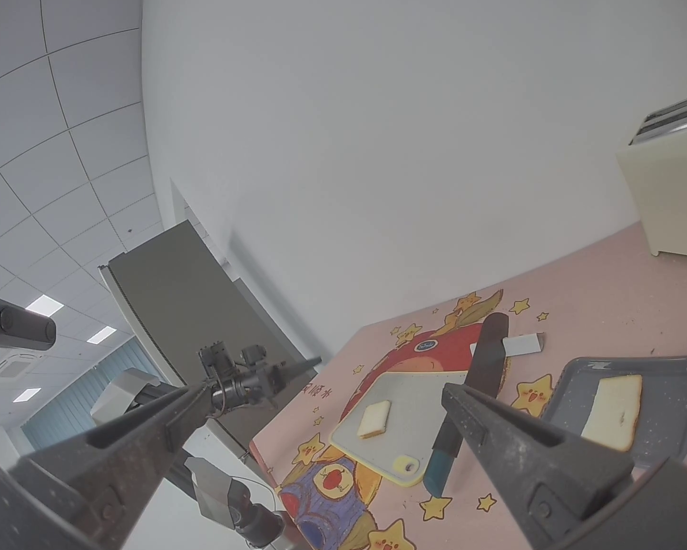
Prompt: How much larger is the depth of the point at (216, 314) than that of the point at (419, 49)? I need it in centimetres. Roughly is fine.
Response: About 67 centimetres

Prompt: Camera-to-point at (525, 145) range? I need it in centimetres. Roughly is fine.
Response: About 34 centimetres

Prompt: Say the depth of the point at (358, 262). I need it in centimetres. Roughly is fine.
Response: About 79 centimetres

Prompt: distance camera the point at (443, 376)
I need it in centimetres. Roughly is fine.
Response: About 39 centimetres

Prompt: Estimate the camera's range to the point at (546, 168). I need it in centimetres. Roughly is fine.
Response: About 34 centimetres

Prompt: How far from the camera would you say the point at (515, 230) is? I need it in centimetres. Roughly is fine.
Response: About 43 centimetres

Prompt: The point at (525, 145) from the point at (515, 230), distance? I need it in centimetres. Roughly is fine.
Response: About 16 centimetres

